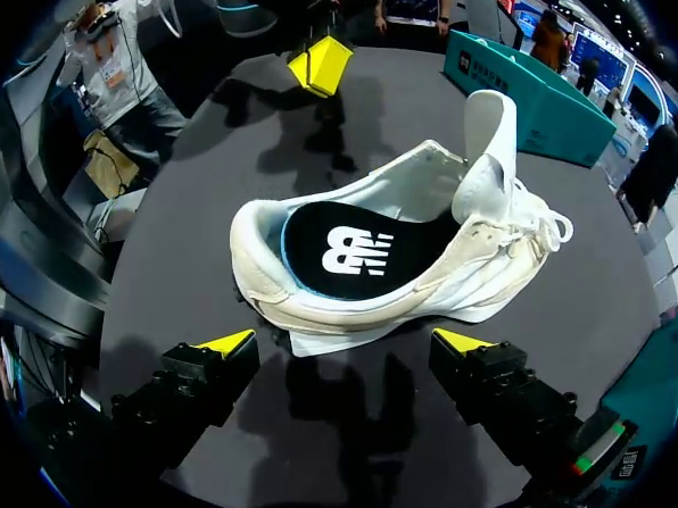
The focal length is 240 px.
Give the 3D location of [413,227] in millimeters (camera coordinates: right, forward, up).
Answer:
(50, 157, 18)

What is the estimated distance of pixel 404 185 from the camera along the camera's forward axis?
143 millimetres

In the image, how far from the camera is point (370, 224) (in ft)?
0.48

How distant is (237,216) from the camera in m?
0.10

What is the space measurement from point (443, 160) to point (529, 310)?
182 millimetres

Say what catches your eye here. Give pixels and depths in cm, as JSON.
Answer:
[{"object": "shoe", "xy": [383, 254], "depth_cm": 14.0}]

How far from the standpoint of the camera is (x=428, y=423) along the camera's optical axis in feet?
0.48

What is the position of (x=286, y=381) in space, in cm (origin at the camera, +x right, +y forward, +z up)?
(-4.3, 17.1, -10.2)

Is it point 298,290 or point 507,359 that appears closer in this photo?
point 507,359

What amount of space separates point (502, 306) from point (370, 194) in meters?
0.15

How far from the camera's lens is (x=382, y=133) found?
0.31m

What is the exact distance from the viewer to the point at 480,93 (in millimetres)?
83

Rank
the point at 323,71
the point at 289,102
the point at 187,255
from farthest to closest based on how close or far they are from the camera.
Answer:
the point at 289,102 > the point at 187,255 > the point at 323,71

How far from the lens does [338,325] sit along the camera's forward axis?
0.394ft

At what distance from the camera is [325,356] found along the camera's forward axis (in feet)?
0.59

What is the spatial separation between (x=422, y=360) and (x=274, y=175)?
257 millimetres

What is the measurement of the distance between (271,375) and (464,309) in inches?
6.42

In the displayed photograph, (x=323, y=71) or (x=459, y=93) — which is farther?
(x=459, y=93)
